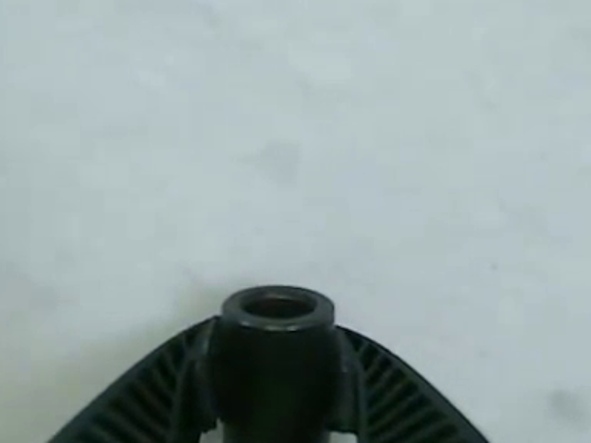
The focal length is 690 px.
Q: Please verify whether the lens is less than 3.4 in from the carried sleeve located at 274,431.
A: Nope
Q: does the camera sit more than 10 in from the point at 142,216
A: Nope
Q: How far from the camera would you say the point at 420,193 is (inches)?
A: 4.7
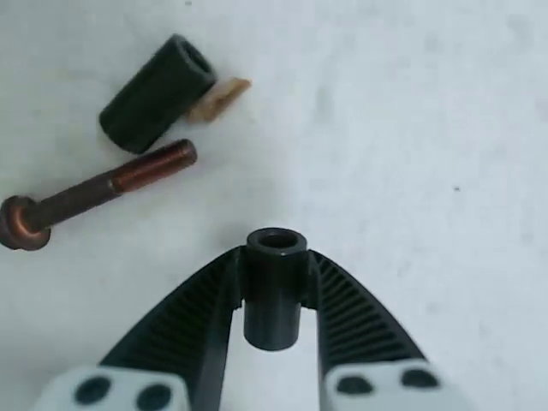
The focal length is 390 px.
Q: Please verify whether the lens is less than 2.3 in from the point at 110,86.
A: Nope
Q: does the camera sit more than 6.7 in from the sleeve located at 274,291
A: Nope
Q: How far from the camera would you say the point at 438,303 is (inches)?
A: 6.0
